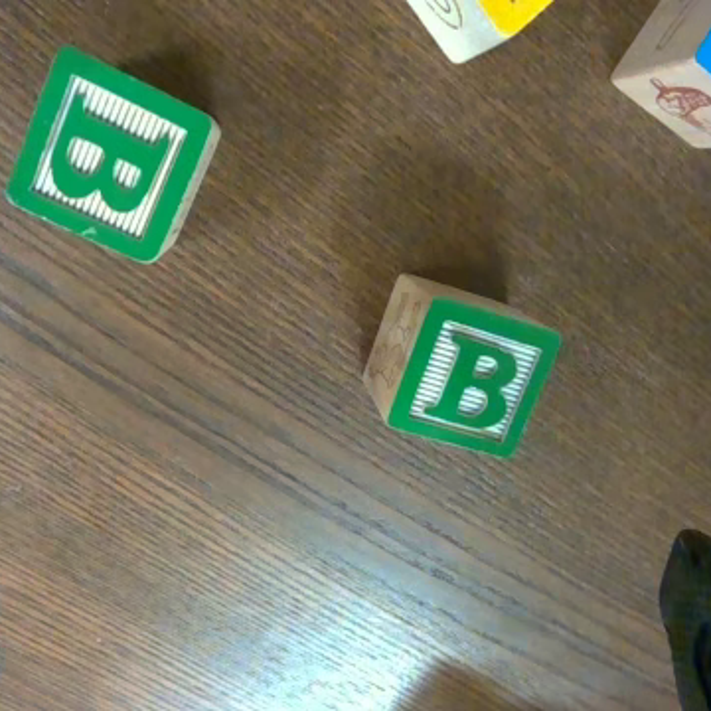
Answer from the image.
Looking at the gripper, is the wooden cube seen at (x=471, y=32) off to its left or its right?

Relative to the gripper, the wooden cube seen at (x=471, y=32) is on the right.

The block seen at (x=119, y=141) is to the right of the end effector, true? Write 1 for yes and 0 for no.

0

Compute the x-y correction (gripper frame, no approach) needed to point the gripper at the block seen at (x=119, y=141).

To line the gripper up with the block seen at (x=119, y=141) in its own frame, it should move 3.4 centimetres left and 5.6 centimetres up.

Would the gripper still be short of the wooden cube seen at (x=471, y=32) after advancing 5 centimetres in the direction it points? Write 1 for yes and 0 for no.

1

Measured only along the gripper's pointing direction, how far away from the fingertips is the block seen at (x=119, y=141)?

The forward distance from the fingertips along the approach axis to the block seen at (x=119, y=141) is 5.2 centimetres.

